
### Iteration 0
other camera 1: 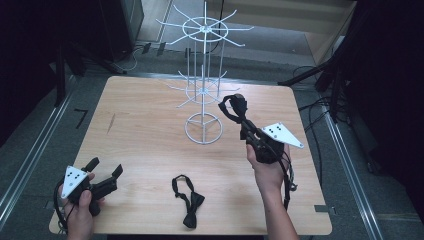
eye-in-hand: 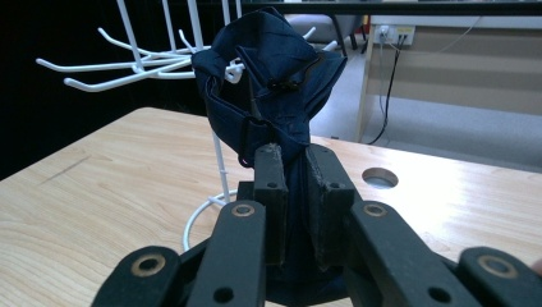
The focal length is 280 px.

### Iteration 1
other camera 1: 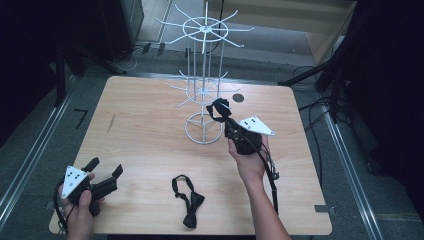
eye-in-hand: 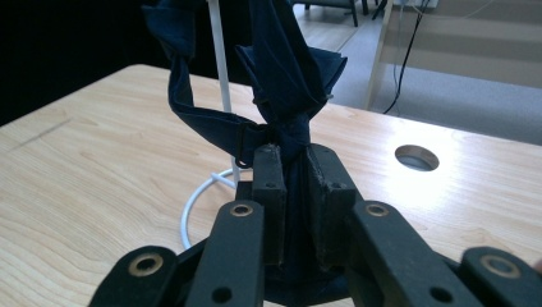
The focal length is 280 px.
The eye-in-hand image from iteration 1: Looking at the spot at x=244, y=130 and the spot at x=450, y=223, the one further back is the spot at x=450, y=223.
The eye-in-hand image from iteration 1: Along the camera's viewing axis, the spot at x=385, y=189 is 296 mm out.
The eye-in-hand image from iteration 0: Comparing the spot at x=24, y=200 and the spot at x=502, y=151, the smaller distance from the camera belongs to the spot at x=24, y=200.
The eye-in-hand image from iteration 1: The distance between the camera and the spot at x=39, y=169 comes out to 331 mm.
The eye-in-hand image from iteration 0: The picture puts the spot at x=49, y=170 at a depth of 457 mm.
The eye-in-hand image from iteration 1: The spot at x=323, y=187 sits 77 mm from the camera.
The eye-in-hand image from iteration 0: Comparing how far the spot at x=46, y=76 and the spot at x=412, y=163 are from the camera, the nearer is the spot at x=412, y=163.
